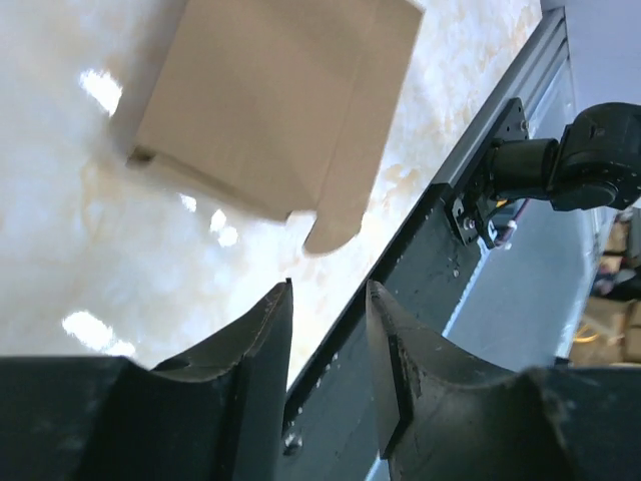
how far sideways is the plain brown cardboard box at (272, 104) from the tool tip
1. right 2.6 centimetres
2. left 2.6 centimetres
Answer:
2.
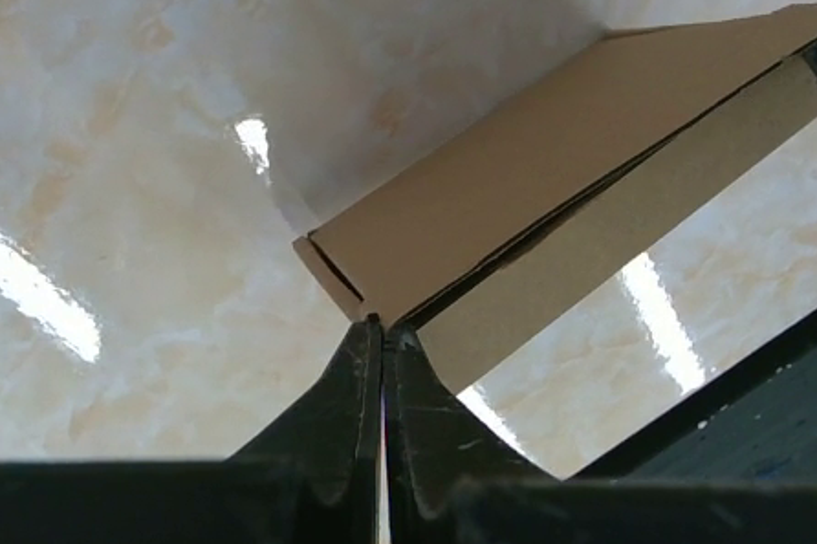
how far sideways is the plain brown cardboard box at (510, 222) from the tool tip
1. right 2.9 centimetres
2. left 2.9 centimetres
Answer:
1.
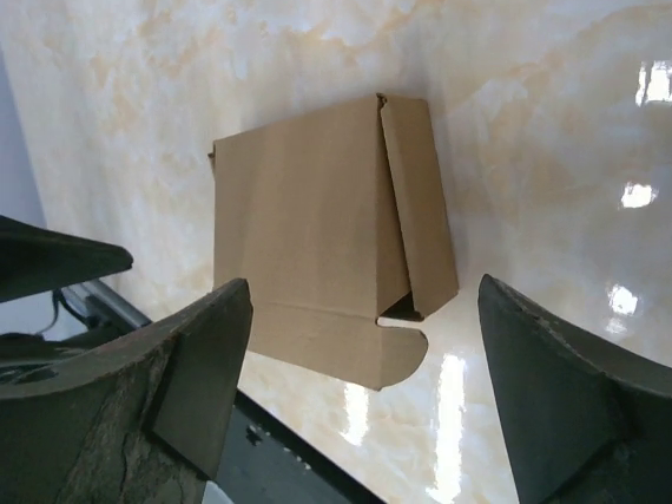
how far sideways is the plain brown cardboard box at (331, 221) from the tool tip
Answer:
Left 1.4 centimetres.
